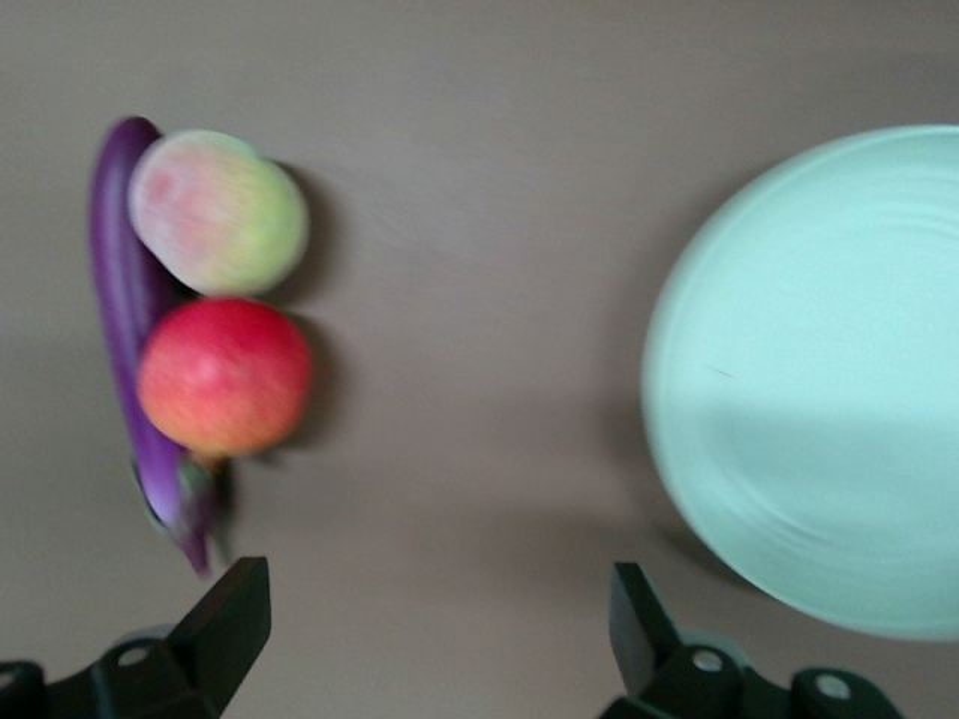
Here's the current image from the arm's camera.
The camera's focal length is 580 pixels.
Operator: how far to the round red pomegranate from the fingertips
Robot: The round red pomegranate is 6.0in away.
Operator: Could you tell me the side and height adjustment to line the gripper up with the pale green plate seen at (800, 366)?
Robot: 6.5in to the right and 1.7in up, roughly.
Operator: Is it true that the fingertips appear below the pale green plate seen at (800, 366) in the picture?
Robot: Yes.
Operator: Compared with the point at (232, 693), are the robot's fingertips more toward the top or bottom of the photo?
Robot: The robot's fingertips are closer to the top edge than the point at (232, 693).
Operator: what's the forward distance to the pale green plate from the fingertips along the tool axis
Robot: 4.7in along the approach axis.
